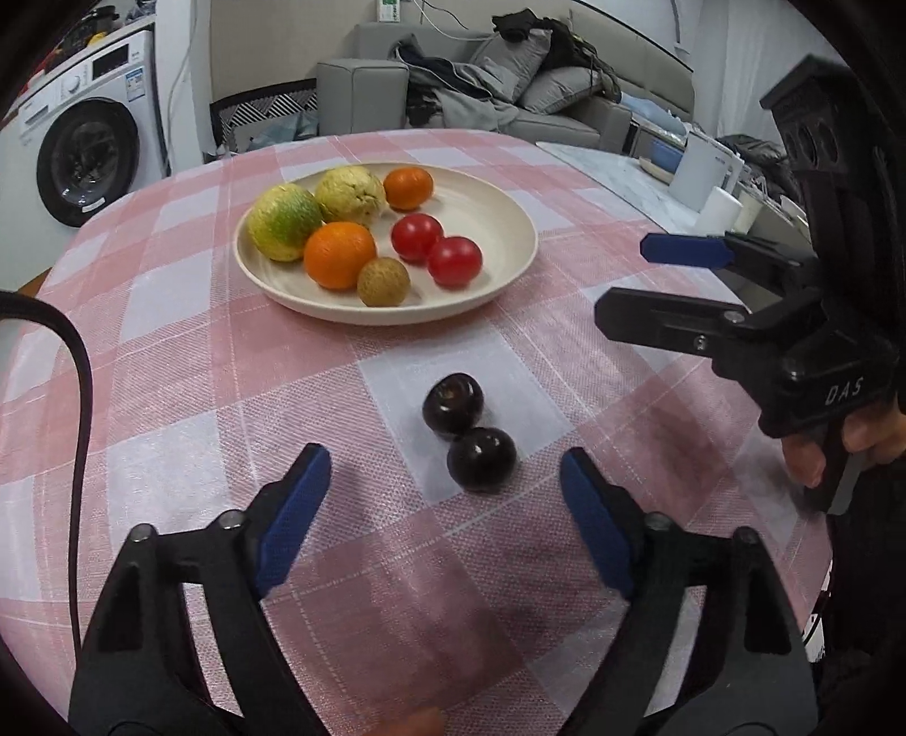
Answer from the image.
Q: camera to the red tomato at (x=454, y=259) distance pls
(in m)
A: 0.184m
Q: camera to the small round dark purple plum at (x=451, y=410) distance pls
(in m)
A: 0.129m
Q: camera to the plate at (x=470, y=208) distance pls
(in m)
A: 0.264m
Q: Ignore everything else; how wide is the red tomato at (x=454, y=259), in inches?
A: 1.2in
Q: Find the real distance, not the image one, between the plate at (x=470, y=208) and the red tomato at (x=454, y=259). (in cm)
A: 10.5cm
